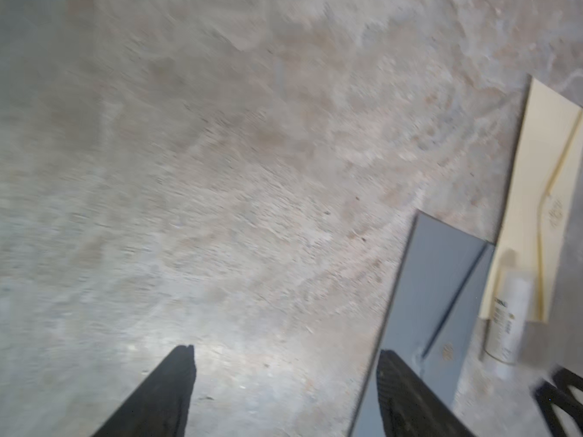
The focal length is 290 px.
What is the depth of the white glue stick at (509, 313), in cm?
29.3
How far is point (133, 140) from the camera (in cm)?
16.8
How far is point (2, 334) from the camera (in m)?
0.155
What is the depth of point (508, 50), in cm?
26.6
